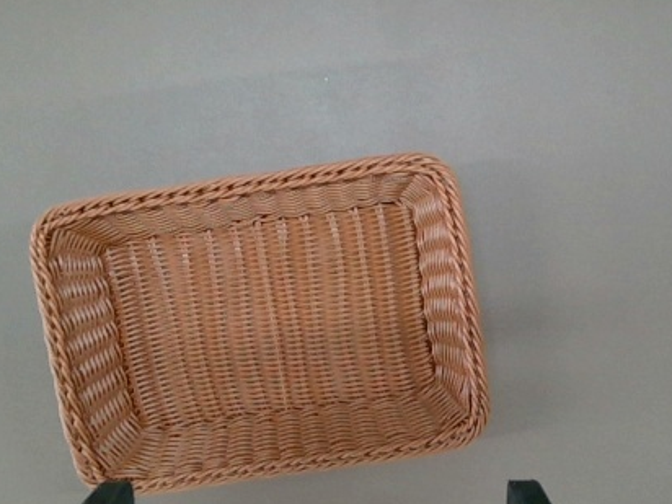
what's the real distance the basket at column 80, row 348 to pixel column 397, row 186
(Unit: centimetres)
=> approximately 29.1 centimetres
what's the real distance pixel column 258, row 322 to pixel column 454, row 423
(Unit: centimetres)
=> approximately 18.9 centimetres
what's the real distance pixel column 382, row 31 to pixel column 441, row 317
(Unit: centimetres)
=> approximately 24.9 centimetres
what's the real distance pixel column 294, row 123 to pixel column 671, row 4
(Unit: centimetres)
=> approximately 34.4 centimetres
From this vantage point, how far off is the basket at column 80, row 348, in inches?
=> approximately 20.6 inches
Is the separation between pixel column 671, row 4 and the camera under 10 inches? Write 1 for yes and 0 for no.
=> 0
